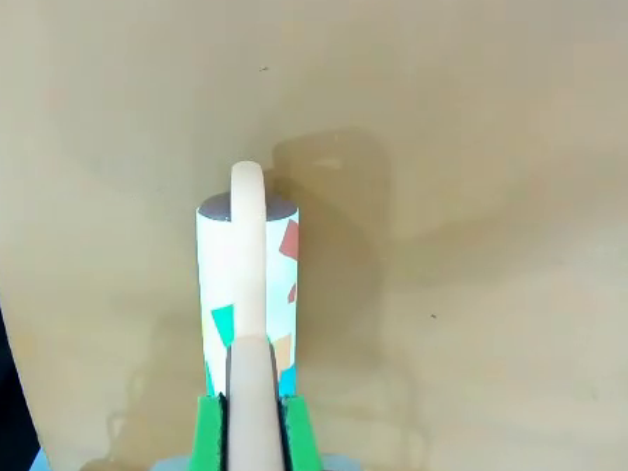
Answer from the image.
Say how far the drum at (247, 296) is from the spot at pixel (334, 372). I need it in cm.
12.3 centimeters
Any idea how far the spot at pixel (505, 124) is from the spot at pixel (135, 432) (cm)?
31.1 centimeters
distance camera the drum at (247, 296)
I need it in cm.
16.3 centimeters
